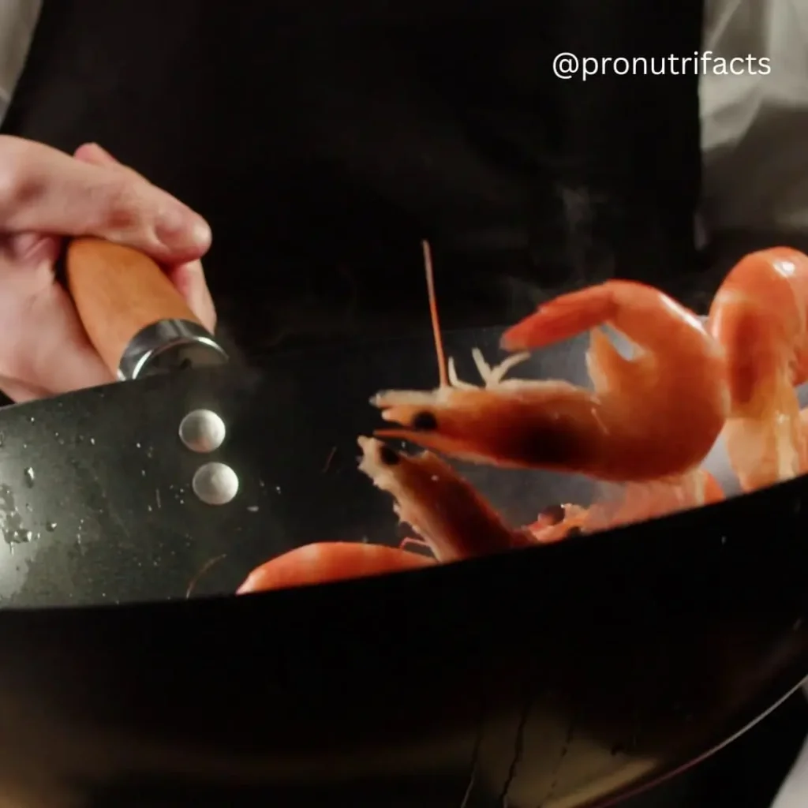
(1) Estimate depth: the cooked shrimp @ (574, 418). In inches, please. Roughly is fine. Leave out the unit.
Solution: 13
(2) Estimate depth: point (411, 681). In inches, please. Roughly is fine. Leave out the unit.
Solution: 10
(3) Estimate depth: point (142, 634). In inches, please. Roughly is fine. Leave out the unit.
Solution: 10
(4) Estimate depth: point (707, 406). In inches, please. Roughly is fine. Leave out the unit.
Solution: 13
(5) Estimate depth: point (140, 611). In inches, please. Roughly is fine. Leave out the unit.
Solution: 10
